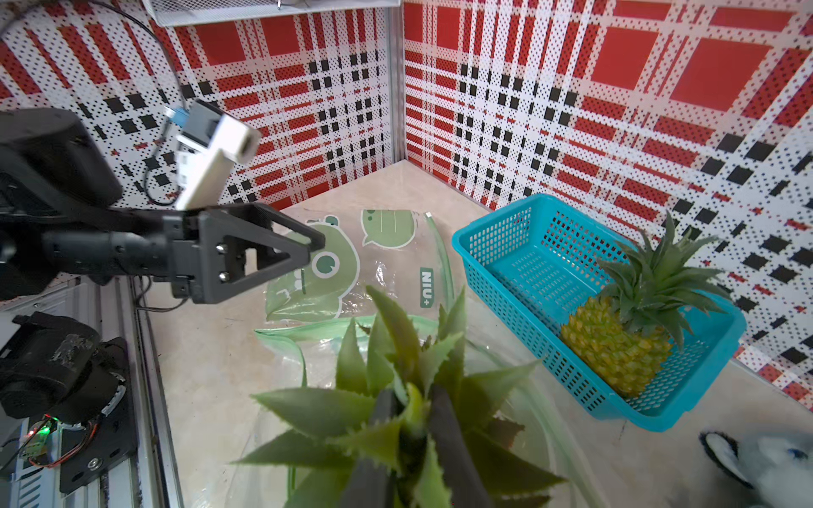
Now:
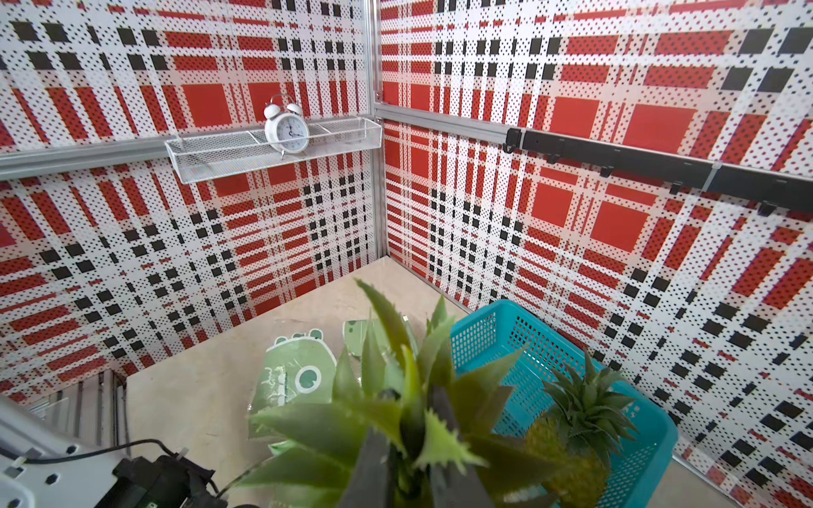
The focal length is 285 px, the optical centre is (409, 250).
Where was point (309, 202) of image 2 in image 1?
[316, 84]
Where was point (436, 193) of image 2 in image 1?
[466, 69]
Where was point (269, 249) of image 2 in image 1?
[275, 140]
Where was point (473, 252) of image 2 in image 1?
[507, 142]
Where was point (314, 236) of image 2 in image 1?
[324, 130]
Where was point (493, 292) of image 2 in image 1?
[527, 191]
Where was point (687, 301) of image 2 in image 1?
[795, 170]
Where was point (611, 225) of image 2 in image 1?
[706, 75]
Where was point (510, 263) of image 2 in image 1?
[552, 151]
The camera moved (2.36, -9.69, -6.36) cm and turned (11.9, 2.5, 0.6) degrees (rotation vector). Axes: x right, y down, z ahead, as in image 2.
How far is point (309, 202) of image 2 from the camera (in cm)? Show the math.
In image 1: (316, 84)
Lens distortion: small, but non-square pixels can throw off triangulation
Depth ~ 80.1 cm
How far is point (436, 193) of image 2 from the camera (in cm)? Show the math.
In image 1: (466, 69)
Lens distortion: small, but non-square pixels can throw off triangulation
Depth ~ 77.8 cm
